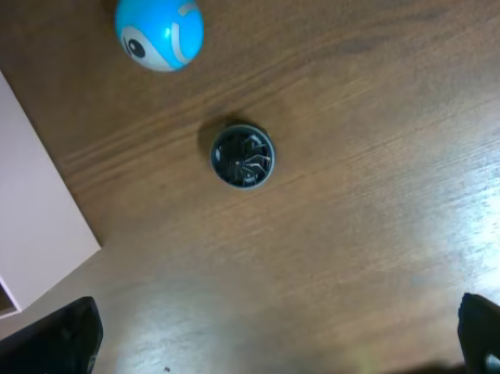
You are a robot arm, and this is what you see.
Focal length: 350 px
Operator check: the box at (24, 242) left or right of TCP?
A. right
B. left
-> B. left
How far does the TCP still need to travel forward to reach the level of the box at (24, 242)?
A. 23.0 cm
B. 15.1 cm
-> B. 15.1 cm
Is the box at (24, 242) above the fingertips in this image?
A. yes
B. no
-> A. yes
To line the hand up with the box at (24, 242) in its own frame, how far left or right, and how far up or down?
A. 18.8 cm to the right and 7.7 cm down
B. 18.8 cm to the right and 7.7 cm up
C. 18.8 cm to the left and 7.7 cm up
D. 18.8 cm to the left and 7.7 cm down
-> D. 18.8 cm to the left and 7.7 cm down
